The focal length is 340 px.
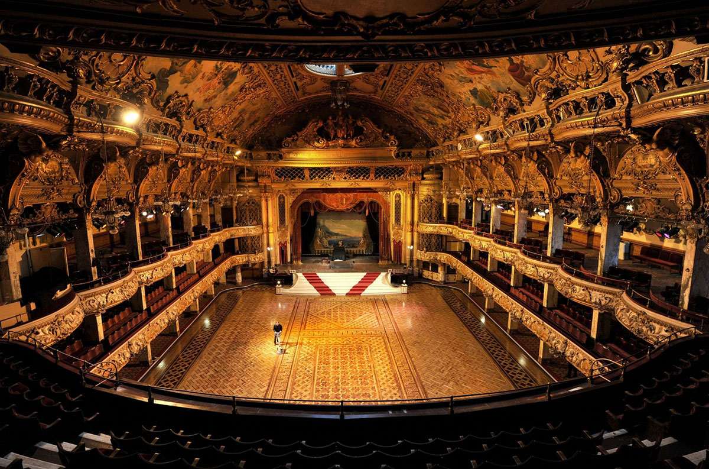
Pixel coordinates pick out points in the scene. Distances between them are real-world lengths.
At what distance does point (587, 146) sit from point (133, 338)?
14129mm

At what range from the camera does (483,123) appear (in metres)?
13.7

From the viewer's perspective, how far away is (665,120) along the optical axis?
229 inches

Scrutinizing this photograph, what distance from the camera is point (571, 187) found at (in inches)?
425

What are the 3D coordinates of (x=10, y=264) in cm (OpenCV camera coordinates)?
(-774, 68, 759)

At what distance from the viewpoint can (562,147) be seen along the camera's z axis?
946 cm

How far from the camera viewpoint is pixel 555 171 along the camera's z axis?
36.7ft

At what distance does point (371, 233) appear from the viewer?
23.4m

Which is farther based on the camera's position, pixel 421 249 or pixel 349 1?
pixel 421 249

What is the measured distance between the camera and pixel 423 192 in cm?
2081

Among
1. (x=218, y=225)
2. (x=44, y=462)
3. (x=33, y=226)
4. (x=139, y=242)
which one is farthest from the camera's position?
(x=218, y=225)

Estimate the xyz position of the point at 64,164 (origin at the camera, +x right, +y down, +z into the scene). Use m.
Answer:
(-7.35, -1.78, 8.53)

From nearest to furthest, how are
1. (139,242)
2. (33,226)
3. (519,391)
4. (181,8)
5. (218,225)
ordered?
(181,8) → (519,391) → (33,226) → (139,242) → (218,225)

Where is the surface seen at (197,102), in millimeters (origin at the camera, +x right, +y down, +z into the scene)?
(-5842, -4929, 12555)

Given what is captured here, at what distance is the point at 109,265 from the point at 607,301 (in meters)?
14.6

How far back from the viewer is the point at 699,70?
17.4 ft

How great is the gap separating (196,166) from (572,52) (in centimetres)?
1416

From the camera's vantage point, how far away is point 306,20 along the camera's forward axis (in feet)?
7.22

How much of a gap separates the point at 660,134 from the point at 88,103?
466 inches

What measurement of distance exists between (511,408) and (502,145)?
9.36 metres

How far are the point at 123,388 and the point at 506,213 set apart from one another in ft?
78.2

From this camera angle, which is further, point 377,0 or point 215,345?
point 215,345
